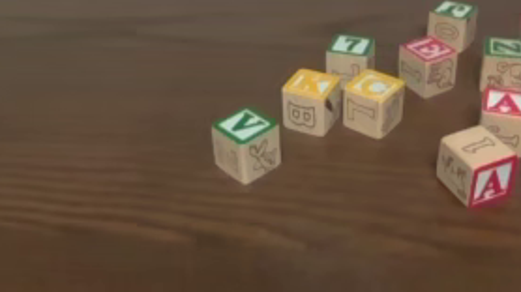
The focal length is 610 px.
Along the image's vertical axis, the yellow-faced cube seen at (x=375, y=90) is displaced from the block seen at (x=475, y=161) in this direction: up.
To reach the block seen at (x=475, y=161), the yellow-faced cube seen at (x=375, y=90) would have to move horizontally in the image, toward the right.
